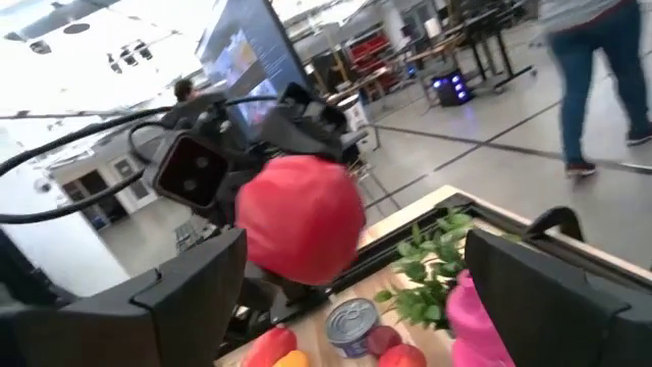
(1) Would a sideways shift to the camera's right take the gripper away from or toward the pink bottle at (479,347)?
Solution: toward
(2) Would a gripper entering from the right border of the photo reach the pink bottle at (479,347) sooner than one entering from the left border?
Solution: yes
